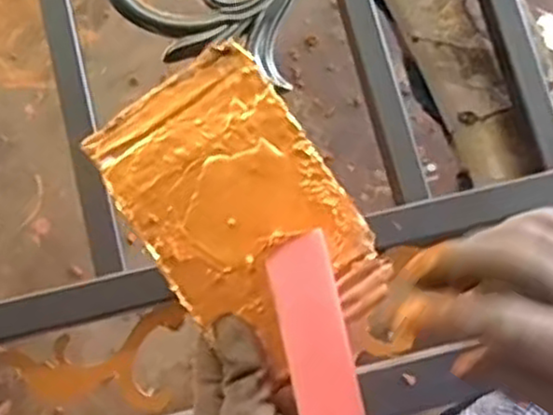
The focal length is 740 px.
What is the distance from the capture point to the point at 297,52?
58.52 inches

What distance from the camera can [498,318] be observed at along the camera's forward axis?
0.321m

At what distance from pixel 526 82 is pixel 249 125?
1.164 feet

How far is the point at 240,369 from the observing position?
1.234 ft

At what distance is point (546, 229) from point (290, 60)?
46.70 inches

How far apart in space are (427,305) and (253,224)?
11.7 cm

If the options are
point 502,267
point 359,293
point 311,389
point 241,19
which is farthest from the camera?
point 241,19

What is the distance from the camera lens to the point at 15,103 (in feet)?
4.717

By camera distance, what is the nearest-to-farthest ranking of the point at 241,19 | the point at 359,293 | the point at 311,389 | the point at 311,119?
the point at 311,389
the point at 359,293
the point at 241,19
the point at 311,119

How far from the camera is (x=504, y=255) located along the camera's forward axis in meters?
0.331

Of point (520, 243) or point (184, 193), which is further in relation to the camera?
point (184, 193)

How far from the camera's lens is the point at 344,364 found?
0.370 meters

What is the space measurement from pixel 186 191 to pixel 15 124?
1.129m

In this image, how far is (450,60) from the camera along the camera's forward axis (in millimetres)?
693

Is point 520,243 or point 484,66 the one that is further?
point 484,66

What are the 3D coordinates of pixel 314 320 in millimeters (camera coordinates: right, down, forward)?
(19, 56, 371)

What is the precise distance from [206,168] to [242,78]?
0.183 ft

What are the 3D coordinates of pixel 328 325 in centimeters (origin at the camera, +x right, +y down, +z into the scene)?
(2.6, 5.9, 37.1)

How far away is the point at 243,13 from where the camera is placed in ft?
2.157

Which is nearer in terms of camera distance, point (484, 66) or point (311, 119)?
point (484, 66)

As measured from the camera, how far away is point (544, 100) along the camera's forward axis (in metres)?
0.664

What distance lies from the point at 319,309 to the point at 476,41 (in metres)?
0.421

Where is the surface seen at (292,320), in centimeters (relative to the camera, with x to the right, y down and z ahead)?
(0.8, 5.6, 37.0)
